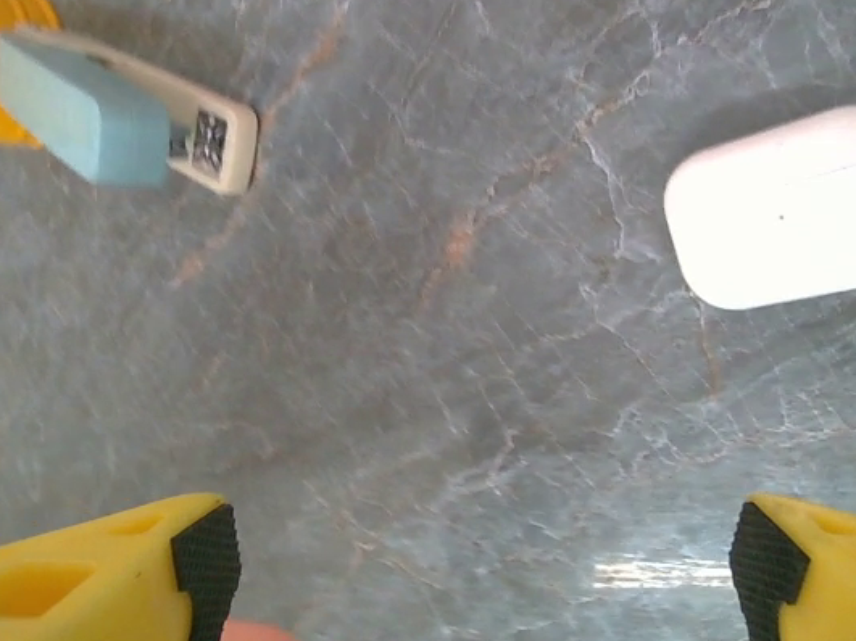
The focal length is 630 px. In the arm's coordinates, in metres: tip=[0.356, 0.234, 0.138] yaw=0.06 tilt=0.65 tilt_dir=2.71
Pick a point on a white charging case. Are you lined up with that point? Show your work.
White charging case: pixel (810, 206)
Where the gripper would land if lowered vertically: (703, 349)
Offset right in the picture: about 0.029 m
Offset up in the picture: about 0.044 m
Picture right, in the arm's axes = (cos(yaw), sin(yaw)) = (cos(0.06), sin(0.06)) = (0.998, 0.060)
Picture up, in the arm's axes = (-sin(yaw), cos(yaw)) = (-0.060, 0.998)
Move = offset right * picture right + offset up * picture up = 0.029 * (0.998, 0.060) + 0.044 * (-0.060, 0.998) = (0.026, 0.046) m
Goal = tip + move = (0.356, 0.234) + (0.026, 0.046) = (0.382, 0.280) m
Distance to move = sqrt(0.026^2 + 0.046^2) = 0.053 m
Lined up (within 0.02 m)? 0.053 >= 0.02, so no
